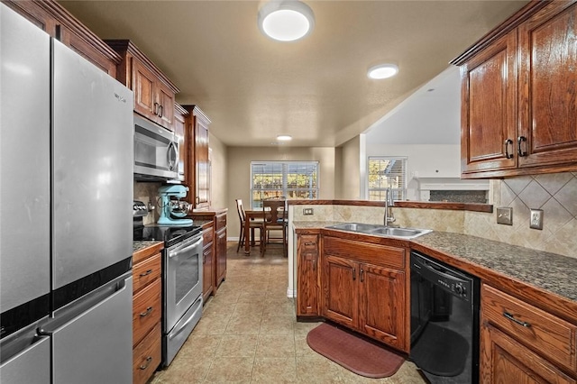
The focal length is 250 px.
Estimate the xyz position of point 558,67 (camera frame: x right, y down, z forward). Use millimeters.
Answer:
(1233, -570, 1138)

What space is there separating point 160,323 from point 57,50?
5.33ft

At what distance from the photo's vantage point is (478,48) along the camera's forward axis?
1540mm

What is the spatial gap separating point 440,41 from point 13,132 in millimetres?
2418

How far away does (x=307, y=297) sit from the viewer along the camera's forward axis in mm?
2336

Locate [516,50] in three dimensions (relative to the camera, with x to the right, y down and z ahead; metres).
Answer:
(1.20, -0.75, 1.32)

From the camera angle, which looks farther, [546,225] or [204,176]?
[204,176]

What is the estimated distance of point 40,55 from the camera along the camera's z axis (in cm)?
75

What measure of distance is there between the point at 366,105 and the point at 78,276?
11.1 feet

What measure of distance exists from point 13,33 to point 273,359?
213 cm

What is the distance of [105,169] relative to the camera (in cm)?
103

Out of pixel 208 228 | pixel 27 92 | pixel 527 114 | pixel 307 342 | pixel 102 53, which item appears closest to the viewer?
pixel 27 92

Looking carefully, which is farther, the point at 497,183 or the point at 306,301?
the point at 306,301

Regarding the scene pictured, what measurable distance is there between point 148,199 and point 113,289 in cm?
170

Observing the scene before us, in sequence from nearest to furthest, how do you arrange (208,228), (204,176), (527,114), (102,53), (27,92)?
1. (27,92)
2. (527,114)
3. (102,53)
4. (208,228)
5. (204,176)

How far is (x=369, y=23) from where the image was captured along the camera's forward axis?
5.41ft

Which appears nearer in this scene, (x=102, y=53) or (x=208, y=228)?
(x=102, y=53)

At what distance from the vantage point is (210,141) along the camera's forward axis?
499cm

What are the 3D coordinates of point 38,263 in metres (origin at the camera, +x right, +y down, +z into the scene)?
(-0.75, 0.21, 0.75)

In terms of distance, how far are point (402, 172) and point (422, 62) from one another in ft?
16.5

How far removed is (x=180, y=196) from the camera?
99.3 inches

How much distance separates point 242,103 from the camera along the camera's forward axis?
3193 mm

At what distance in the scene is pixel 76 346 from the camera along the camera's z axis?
0.89m
